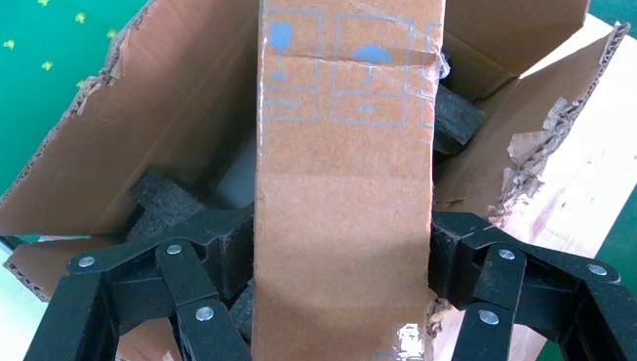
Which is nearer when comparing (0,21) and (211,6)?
(211,6)

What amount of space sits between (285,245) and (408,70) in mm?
60

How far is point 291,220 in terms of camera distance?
0.397 feet

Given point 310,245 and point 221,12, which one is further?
point 221,12

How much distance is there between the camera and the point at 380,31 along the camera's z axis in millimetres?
118

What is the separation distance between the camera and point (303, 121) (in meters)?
0.118

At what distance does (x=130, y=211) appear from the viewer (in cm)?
47.3

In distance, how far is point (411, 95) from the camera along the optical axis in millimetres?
120

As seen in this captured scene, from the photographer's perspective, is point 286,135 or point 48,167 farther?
point 48,167

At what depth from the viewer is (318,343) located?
0.124 m

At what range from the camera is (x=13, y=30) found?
0.563 metres

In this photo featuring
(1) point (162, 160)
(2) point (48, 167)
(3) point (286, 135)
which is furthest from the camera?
(1) point (162, 160)

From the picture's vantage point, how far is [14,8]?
0.565 meters

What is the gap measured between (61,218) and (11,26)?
357mm

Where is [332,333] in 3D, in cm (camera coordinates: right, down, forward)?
(0.4, 4.4, 12.4)

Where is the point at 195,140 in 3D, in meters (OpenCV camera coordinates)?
(-0.147, -0.048, 0.503)

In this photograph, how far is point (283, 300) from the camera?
123mm

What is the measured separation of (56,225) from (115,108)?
126mm

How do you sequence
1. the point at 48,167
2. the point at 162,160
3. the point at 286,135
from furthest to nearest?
the point at 162,160 → the point at 48,167 → the point at 286,135

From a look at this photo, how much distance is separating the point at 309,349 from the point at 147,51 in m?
0.303

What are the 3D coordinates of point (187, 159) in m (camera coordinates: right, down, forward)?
(-0.160, -0.026, 0.517)

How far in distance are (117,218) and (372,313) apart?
0.411 meters

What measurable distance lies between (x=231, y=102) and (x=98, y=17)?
0.231m
